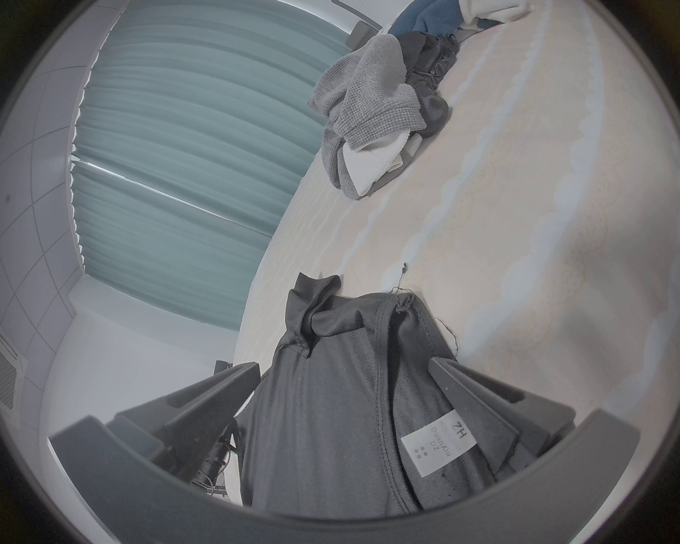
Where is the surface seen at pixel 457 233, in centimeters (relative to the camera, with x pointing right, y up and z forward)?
(7.7, 2.6, 10.6)

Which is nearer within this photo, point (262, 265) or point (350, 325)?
point (350, 325)

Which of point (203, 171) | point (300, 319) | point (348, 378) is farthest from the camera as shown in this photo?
point (203, 171)

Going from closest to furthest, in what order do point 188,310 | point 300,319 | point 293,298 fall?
point 300,319, point 293,298, point 188,310

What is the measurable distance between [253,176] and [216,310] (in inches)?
66.69

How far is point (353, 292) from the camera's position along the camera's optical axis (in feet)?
0.601

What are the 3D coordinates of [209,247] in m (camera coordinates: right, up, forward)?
(-1.222, 0.242, 1.502)

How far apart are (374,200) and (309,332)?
0.561 ft

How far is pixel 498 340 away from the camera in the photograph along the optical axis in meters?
0.067

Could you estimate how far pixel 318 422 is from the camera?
5.91 inches

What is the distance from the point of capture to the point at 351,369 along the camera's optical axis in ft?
0.467

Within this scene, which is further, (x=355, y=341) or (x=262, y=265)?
(x=262, y=265)

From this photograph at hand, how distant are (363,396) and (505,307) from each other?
11.0 cm

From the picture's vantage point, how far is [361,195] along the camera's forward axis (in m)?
0.216

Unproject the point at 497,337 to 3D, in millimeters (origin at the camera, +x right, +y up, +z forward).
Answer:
(76, -31, 69)

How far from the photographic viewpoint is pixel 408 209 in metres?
0.154

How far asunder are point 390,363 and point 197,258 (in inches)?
80.20

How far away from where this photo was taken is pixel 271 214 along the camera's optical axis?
1.452 m

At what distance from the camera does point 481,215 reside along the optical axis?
94 millimetres

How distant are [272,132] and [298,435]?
153.5 centimetres

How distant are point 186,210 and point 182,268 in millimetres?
678

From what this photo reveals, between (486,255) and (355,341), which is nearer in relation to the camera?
(486,255)

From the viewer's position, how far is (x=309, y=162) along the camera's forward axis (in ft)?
4.083
